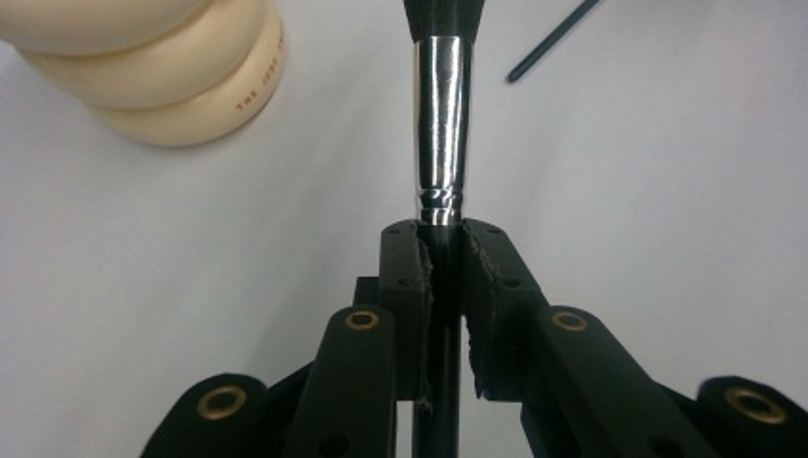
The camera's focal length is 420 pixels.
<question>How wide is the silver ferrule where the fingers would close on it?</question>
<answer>approx. 1.1 cm</answer>
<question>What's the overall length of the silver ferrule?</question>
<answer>approx. 3.9 cm</answer>
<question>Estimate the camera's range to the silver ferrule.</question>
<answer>approx. 8.5 cm</answer>
